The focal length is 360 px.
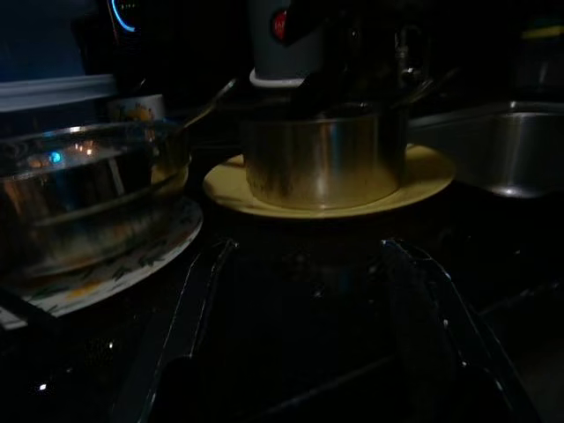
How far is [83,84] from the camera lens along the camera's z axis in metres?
0.383

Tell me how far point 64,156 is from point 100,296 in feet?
0.498

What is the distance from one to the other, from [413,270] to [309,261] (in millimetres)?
126

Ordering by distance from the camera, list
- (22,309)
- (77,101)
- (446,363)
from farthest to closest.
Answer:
1. (77,101)
2. (22,309)
3. (446,363)

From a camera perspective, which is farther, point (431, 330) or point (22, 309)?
point (22, 309)

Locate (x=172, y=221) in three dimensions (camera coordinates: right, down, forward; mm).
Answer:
(-85, 10, 270)

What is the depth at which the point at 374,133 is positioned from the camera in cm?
25.2

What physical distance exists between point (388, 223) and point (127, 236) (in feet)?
0.545

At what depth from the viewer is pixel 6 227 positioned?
7.01 inches

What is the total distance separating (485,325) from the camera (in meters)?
0.063

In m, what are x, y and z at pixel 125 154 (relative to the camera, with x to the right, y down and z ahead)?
(-0.087, -0.029, 0.195)

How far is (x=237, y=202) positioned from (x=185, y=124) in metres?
0.074

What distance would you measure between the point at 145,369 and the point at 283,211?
0.680 feet

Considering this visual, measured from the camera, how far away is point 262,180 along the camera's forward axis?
0.284 m

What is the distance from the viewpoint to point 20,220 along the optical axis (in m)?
0.178

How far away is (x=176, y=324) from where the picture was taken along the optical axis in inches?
2.57

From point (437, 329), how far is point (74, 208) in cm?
18.5

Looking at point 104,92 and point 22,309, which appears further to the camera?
point 104,92

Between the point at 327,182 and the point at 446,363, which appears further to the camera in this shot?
the point at 327,182

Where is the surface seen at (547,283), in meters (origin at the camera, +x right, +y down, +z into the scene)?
(0.114, 0.032, 0.154)

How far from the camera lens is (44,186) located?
0.174 m

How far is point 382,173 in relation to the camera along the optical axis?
0.264m

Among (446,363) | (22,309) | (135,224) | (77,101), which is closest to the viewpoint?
(446,363)
